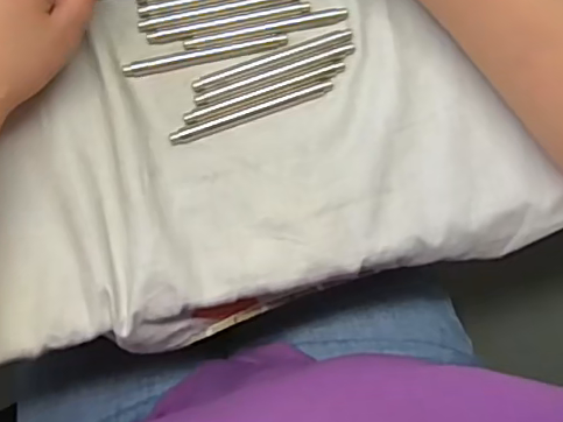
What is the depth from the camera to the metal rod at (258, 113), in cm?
35.8
